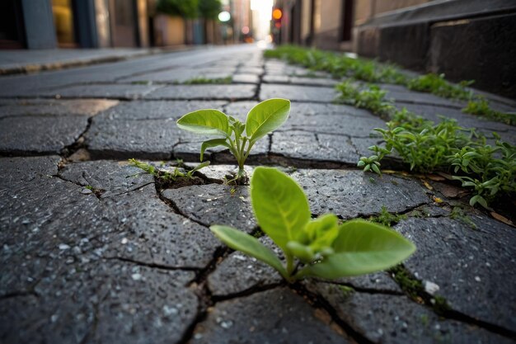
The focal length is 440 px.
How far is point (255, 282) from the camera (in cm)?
20.8
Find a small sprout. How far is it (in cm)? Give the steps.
Pixel: (311, 234)
Edges: (212, 226), (406, 257)
Span in pixels = sqrt((406 - 212)^2 + (257 - 226)^2) = 196 px
Actual span: about 8.9 cm
Distance from the camera = focal length * actual span / span in pixels = 440 * 8.9 / 196 = 20.0 cm
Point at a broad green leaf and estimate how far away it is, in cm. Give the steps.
Pixel: (363, 251)
Edges: (307, 268), (406, 239)
Span in pixels = sqrt((406 - 307)^2 + (268 - 239)^2) = 103 px
Actual span: about 4.5 cm
Distance from the camera = focal length * actual span / span in pixels = 440 * 4.5 / 103 = 19.2 cm
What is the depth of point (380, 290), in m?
0.21
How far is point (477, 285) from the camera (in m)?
0.21
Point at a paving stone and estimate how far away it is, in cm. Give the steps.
Pixel: (357, 193)
Edges: (291, 175), (428, 198)
Span in pixels = sqrt((428 - 291)^2 + (198 - 175)^2) = 139 px
Actual span: about 9.5 cm
Distance from the camera = focal length * actual span / span in pixels = 440 * 9.5 / 139 = 30.1 cm
